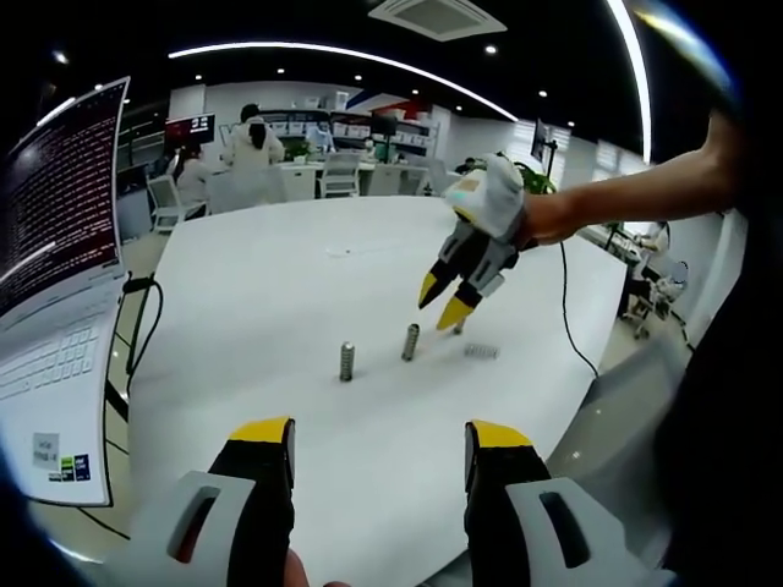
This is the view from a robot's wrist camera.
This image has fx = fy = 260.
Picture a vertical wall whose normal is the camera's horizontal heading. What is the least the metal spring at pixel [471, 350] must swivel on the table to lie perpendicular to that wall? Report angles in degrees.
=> About 89°
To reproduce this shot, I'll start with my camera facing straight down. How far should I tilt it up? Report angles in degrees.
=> About 58°
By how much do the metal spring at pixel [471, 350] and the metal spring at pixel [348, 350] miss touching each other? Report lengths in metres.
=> About 0.178m
